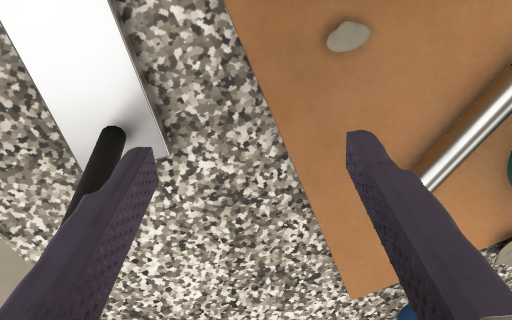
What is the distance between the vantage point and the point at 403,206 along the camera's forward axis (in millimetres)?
110

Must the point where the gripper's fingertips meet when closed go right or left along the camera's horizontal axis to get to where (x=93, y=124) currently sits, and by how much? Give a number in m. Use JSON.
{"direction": "left", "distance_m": 0.098}

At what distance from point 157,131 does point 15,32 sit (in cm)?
9.3

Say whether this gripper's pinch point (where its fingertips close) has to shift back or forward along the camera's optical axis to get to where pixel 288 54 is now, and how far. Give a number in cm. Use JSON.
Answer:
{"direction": "forward", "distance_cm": 7.7}

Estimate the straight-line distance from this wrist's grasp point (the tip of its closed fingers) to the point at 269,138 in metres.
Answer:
0.117

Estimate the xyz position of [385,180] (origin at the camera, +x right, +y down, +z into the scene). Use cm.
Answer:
(4.1, 0.6, 12.5)

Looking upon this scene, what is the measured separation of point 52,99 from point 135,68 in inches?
2.08

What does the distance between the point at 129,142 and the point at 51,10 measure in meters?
0.086

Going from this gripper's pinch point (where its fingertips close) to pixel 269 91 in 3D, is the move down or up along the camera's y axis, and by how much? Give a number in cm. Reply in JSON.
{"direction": "up", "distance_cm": 4.3}

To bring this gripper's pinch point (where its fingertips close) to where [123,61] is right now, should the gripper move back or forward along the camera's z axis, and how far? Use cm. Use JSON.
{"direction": "forward", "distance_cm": 6.1}

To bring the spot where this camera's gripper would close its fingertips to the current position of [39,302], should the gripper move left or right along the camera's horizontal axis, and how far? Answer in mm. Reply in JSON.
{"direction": "left", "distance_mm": 45}

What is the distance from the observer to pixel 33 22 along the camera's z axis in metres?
0.213

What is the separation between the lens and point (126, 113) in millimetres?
245

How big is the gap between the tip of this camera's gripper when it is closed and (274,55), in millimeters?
99

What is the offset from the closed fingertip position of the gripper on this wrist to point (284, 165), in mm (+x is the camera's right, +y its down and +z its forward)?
(24, 5, 129)

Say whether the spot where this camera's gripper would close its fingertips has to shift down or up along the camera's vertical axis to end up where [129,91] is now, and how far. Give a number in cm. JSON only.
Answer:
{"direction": "up", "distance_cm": 4.0}

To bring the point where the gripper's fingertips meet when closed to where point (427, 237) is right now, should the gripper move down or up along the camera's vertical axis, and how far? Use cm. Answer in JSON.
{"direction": "down", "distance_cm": 2.0}

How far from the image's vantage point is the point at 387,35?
0.814ft

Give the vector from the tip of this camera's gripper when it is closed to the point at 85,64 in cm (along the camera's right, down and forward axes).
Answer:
(-9.5, -5.3, 5.9)

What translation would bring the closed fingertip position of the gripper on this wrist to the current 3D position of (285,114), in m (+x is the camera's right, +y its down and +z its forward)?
(0.022, -0.029, 0.097)
